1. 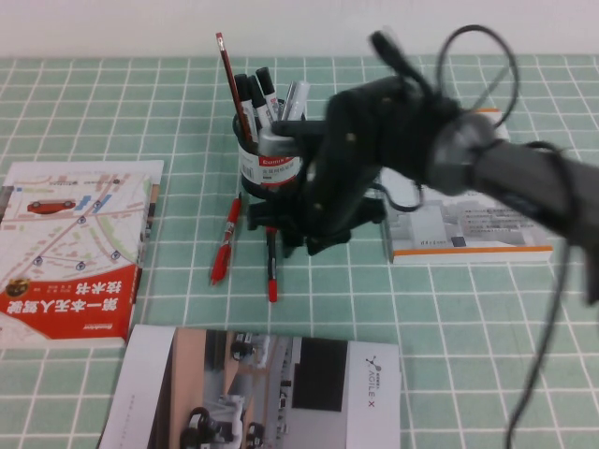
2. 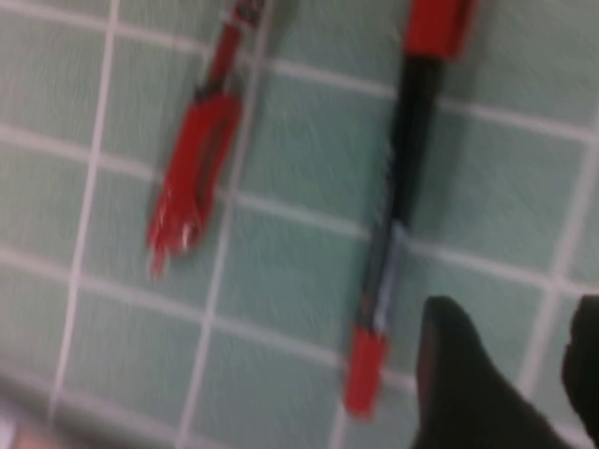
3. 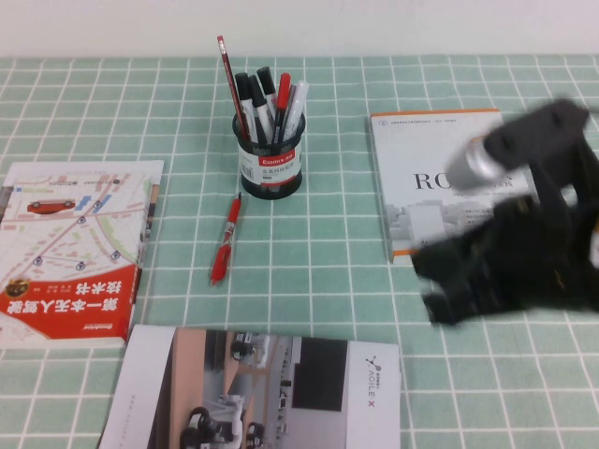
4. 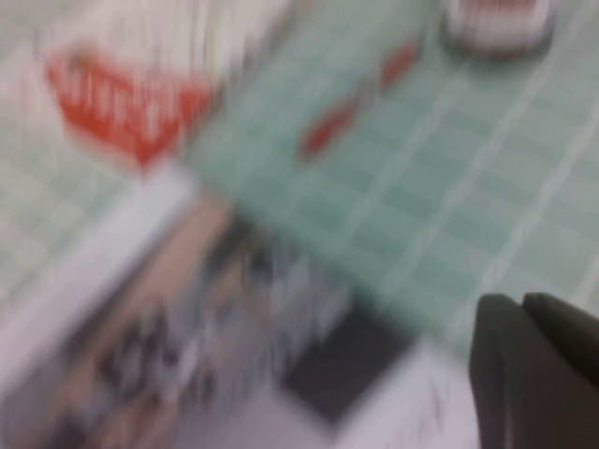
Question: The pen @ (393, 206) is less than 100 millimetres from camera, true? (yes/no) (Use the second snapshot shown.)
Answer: No

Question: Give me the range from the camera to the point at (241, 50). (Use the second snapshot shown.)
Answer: 176 millimetres

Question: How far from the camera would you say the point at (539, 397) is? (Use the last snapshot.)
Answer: 76 millimetres

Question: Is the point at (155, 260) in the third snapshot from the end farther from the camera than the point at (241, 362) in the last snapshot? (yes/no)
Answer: No

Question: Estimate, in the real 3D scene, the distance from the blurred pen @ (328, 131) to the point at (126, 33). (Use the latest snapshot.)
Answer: 217 millimetres

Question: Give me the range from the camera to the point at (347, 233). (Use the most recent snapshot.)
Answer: 382 millimetres

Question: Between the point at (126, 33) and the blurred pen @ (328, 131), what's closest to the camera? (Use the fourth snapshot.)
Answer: The blurred pen @ (328, 131)

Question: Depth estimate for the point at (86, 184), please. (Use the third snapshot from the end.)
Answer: 195 millimetres

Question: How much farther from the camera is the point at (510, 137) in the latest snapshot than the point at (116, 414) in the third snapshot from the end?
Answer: 186 millimetres

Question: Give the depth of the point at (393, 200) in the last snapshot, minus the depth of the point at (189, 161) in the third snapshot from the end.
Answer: 204 millimetres

